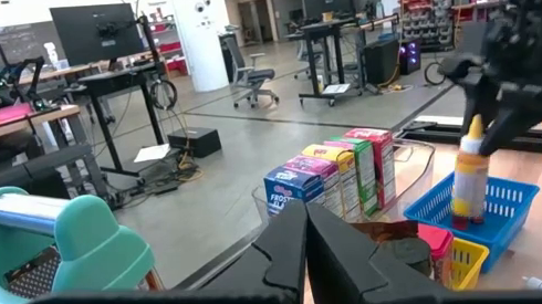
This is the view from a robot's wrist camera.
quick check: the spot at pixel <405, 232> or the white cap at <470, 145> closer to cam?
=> the spot at pixel <405, 232>
